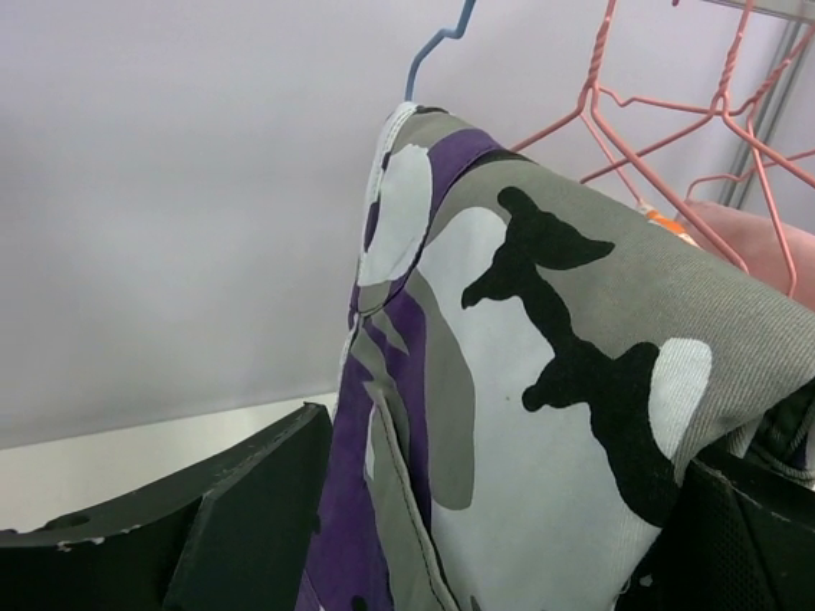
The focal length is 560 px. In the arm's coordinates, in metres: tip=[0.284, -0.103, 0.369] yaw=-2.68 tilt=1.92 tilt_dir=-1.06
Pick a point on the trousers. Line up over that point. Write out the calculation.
Trousers: pixel (546, 432)
Spot straight below the gripper: (469, 429)
Offset right in the image ≈ 0.016 m
Offset up in the image ≈ -0.016 m
Image right, in the arm's axes = (cos(yaw), sin(yaw)) = (cos(-2.68), sin(-2.68)) = (-0.895, -0.445)
Image up, in the arm's axes = (-sin(yaw), cos(yaw)) = (0.445, -0.895)
Move = offset right * image right + offset up * image up = 0.016 * (-0.895, -0.445) + (-0.016) * (0.445, -0.895) = (-0.021, 0.007) m
Target = tip + move = (0.284, -0.103) + (-0.021, 0.007) = (0.263, -0.096) m
Length of the move = sqrt((-0.021)^2 + 0.007^2) = 0.022 m
Lined up already (within 0.02 m)? 0.022 >= 0.02, so no
